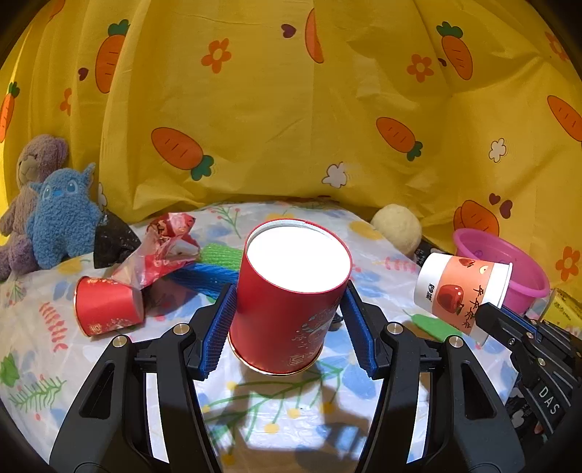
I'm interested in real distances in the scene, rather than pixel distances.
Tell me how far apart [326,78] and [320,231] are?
38.2 centimetres

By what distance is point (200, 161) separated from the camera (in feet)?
1.507

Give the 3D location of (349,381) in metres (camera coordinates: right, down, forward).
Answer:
(0.060, 0.145, 0.175)

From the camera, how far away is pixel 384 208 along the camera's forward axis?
53.3cm

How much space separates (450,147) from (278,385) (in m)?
0.709

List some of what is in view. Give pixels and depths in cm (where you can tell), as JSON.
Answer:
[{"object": "upright red paper cup", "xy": [291, 302], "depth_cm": 8.6}, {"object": "pink bucket", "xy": [523, 274]}, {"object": "floral tablecloth", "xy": [43, 349]}, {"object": "red wrapper", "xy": [163, 247], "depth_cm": 22.7}]

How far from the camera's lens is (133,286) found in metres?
0.192

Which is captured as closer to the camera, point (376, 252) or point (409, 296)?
point (409, 296)

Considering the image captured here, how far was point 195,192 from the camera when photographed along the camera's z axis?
1.585ft

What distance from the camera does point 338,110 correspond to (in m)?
0.419

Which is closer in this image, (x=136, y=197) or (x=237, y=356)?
(x=237, y=356)

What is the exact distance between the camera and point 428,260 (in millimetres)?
162

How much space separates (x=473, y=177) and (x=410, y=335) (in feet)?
2.031

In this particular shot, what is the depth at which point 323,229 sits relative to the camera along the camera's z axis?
117 millimetres

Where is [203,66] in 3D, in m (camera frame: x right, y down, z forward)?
(-0.182, -0.355, 0.352)

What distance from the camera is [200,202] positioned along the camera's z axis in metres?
0.496

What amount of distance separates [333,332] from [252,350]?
0.479ft

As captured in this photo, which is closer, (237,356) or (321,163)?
(237,356)
